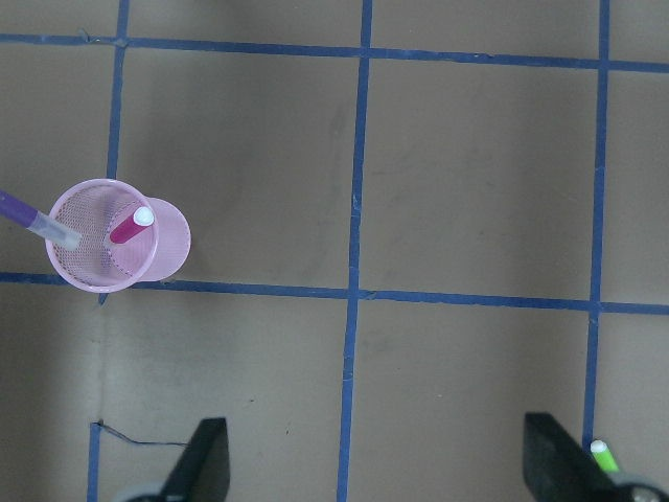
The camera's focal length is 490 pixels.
**distance from camera to the pink cup at <172, 246> in millimeters? Format: JSON**
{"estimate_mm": 432}

**Is the spot at <22, 471> located more distant from the camera compared to the purple pen at <23, 212>? Format: JSON**
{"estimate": true}

**Depth of the spot at <171, 145> from the viewer in millimeters? Format: JSON**
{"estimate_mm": 484}

